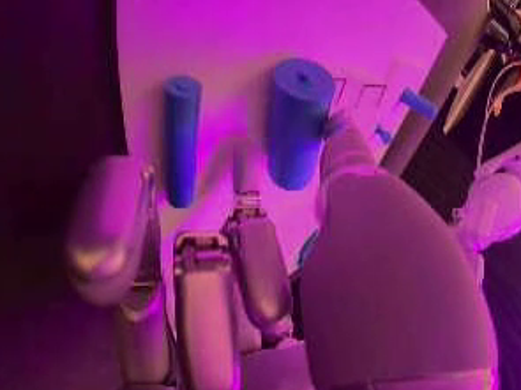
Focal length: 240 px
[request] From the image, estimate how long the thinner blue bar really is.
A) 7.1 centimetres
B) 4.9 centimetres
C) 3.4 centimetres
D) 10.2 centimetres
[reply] B)
